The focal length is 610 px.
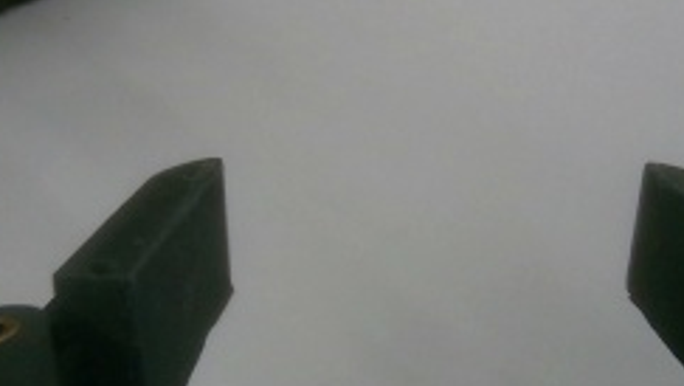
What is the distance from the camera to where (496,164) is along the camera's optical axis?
0.25 m

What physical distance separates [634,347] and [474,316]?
51 millimetres

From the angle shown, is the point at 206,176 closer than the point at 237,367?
Yes

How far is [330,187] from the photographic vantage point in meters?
0.25

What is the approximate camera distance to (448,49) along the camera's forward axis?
1.016 feet

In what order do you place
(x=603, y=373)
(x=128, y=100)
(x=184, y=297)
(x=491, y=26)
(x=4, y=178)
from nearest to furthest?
(x=184, y=297) → (x=603, y=373) → (x=4, y=178) → (x=128, y=100) → (x=491, y=26)

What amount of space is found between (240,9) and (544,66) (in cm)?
16.9

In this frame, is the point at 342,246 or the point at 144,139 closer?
the point at 342,246

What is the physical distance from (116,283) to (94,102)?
0.25 m

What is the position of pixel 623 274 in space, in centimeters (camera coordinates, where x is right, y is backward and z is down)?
(9.9, -21.2, 2.9)

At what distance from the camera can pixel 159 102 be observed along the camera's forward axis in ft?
0.95

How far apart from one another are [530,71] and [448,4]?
75mm

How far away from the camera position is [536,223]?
228mm

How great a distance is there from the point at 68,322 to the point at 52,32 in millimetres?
312

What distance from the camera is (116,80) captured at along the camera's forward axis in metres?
0.30

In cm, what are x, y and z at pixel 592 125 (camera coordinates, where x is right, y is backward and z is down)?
(11.1, -26.5, -3.0)

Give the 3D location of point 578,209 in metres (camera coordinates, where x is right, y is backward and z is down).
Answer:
(0.091, -0.232, 0.006)

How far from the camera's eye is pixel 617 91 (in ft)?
0.92

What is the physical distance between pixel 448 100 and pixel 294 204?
0.303 feet

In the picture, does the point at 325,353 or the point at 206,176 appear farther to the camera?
the point at 325,353

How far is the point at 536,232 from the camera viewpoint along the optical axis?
22.6cm

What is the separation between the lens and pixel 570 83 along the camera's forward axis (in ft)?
0.94

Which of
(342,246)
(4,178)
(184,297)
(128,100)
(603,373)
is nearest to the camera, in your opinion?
(184,297)
